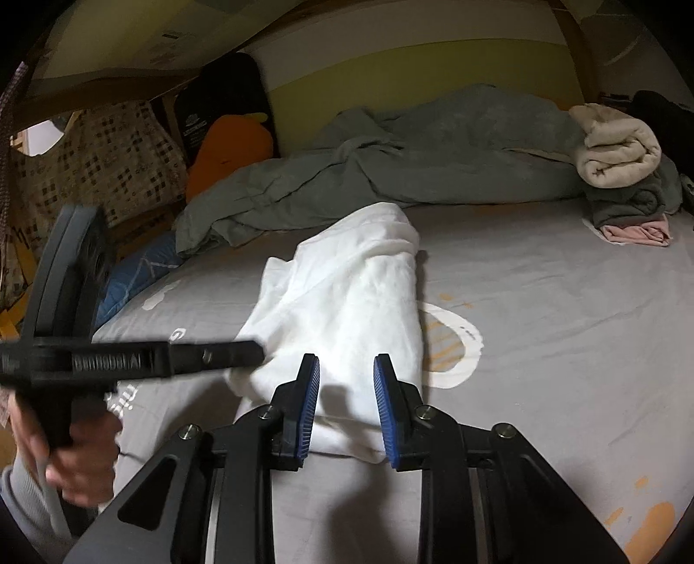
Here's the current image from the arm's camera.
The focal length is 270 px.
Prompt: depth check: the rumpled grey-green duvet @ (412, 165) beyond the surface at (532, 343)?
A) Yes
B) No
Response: A)

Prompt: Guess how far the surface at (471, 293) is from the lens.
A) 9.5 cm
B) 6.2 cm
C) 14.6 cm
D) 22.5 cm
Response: D)

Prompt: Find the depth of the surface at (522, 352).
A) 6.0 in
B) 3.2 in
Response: A)

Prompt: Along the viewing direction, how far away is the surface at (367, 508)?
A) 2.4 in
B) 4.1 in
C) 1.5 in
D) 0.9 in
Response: B)

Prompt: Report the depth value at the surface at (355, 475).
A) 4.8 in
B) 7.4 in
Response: A)

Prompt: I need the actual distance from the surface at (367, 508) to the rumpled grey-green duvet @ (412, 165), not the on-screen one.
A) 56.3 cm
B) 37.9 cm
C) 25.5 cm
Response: A)

